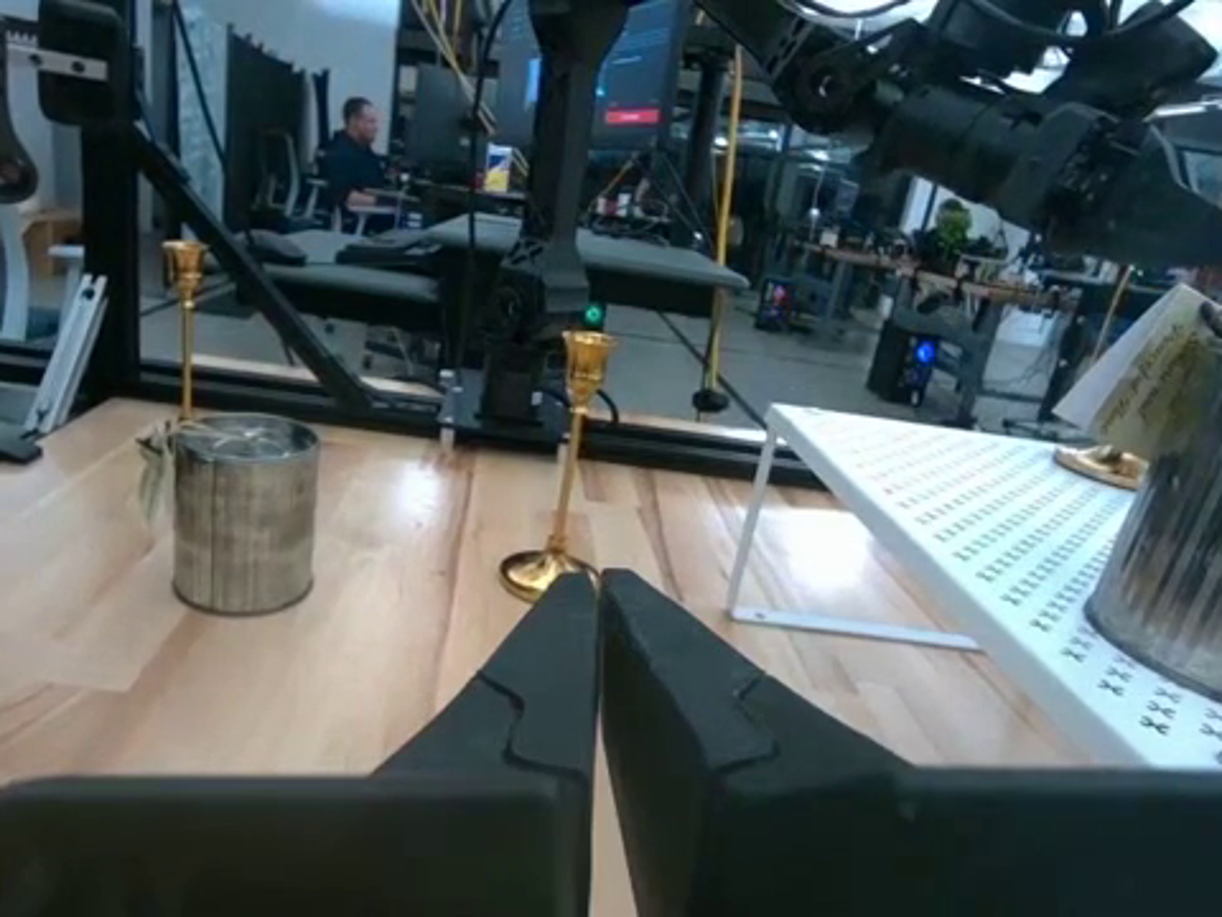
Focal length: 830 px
With the white perforated metal rack at (999,526) as reference, camera depth of the gold candle stick holder at (530,569): farther.
Which way the squat silver can-shaped holder at (248,454) moves to reach the white perforated metal rack at (999,526), left or right in the image: right.
Moving the white perforated metal rack at (999,526) over to the gold candle stick holder at (530,569) requires a horizontal shift in the frame to the left.
